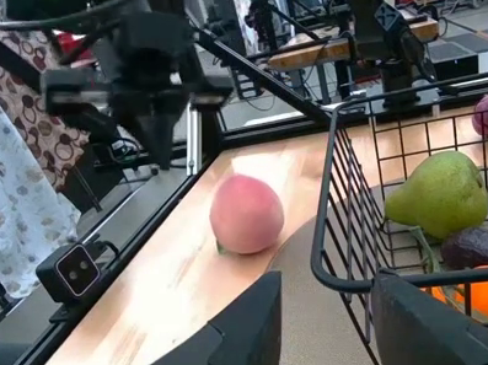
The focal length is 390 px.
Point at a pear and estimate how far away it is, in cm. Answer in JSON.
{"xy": [438, 202], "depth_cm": 33.7}
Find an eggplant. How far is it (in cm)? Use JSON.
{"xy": [476, 246], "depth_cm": 29.2}
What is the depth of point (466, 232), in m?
0.31
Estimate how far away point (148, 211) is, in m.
0.61
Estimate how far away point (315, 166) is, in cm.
60.1
